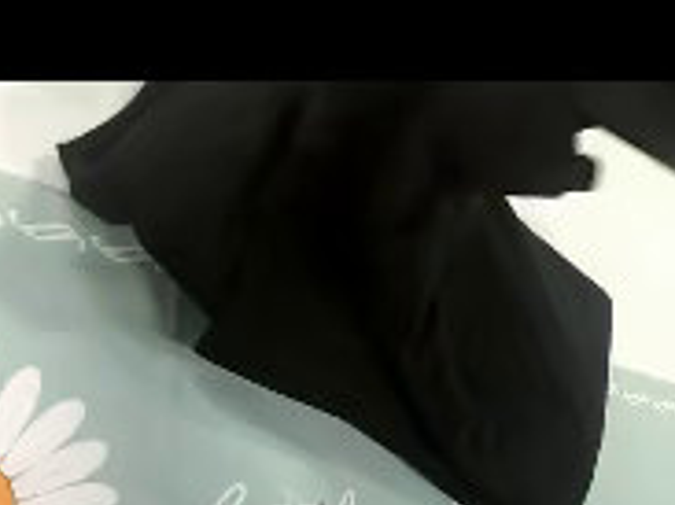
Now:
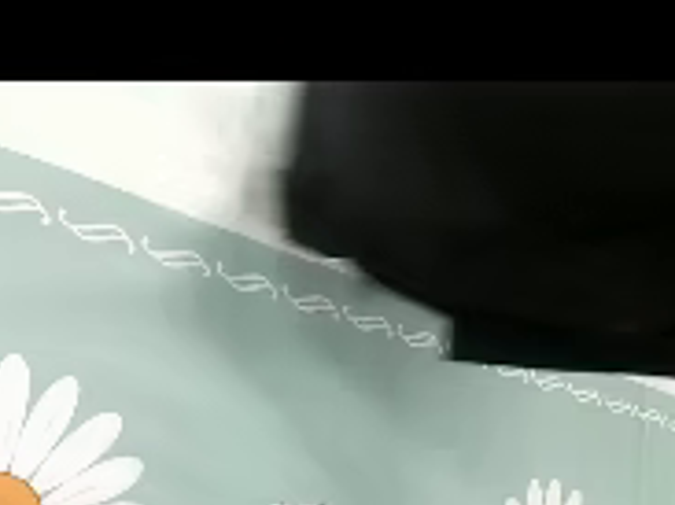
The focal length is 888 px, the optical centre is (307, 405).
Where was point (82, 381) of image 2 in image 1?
[44, 371]
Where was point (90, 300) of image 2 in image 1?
[46, 295]
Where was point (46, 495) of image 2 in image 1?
[15, 478]
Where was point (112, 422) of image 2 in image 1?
[75, 409]
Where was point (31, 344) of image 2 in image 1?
out of view
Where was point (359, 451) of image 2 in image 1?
[319, 431]
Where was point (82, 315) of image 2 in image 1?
[40, 309]
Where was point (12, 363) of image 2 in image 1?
out of view
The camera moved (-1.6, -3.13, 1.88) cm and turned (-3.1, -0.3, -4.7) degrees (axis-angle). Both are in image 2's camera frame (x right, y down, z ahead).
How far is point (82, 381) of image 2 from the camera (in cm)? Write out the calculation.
Same point in image 1: (44, 371)
Lens distortion: small
With the camera's turn undone = (44, 371) rotated by (3.1, 0.3, 4.7) degrees = (54, 302)
Parallax in y = 302 − 381 = -79 px
Pixels from centre = 302 − 405 = -103 px
Depth = (focal length × move down − pixels from centre × move ahead) ÷ parallax = (888 × (-3.13) − (-103) × 1.88) ÷ (-79) = (-2779.44 − (-193.64)) ÷ (-79) = -2585.8 ÷ (-79) = 32.7 cm
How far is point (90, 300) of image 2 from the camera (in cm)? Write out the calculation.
Same point in image 1: (46, 295)
Lens distortion: small
With the camera's turn undone = (46, 295) rotated by (3.1, 0.3, 4.7) degrees = (61, 225)
Parallax in y = 225 − 300 = -75 px
Pixels from centre = 225 − 405 = -180 px
Depth = (focal length × move down − pixels from centre × move ahead) ÷ parallax = (888 × (-3.13) − (-180) × 1.88) ÷ (-75) = (-2779.44 − (-338.4)) ÷ (-75) = -2441.04 ÷ (-75) = 32.5 cm
